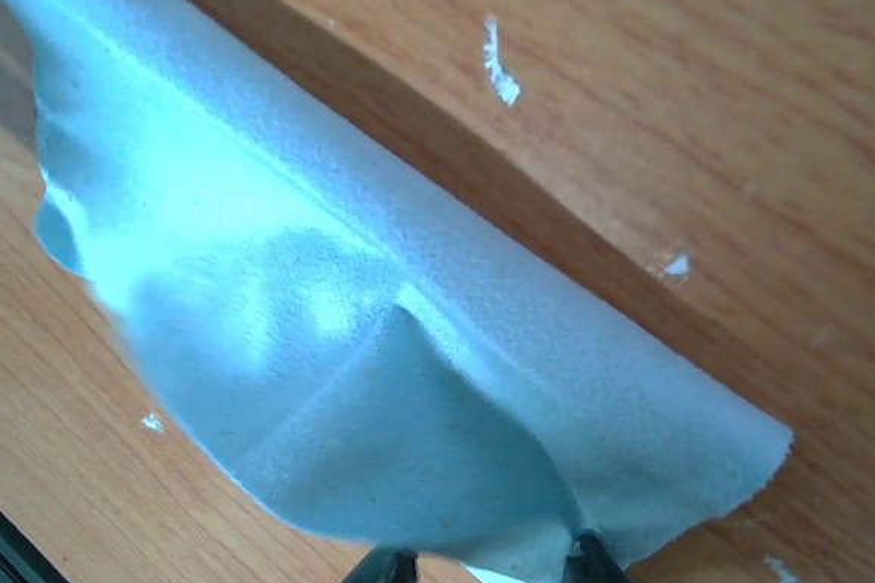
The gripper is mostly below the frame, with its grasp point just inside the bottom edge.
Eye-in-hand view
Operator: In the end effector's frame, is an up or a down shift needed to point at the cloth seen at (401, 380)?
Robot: Move up.
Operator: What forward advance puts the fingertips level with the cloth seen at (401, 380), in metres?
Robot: About 0.009 m, forward only.
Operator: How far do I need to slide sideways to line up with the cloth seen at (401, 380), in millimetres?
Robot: Approximately 14 mm to the left.
